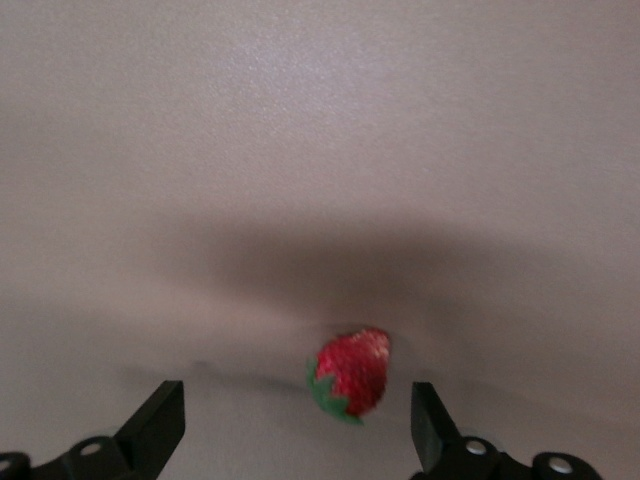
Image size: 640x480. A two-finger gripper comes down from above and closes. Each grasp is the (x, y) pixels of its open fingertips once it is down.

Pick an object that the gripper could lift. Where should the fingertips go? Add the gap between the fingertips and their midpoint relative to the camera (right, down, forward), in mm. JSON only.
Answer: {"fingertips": [[282, 364], [414, 363]], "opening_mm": 53, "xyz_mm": [10, 49, 157]}

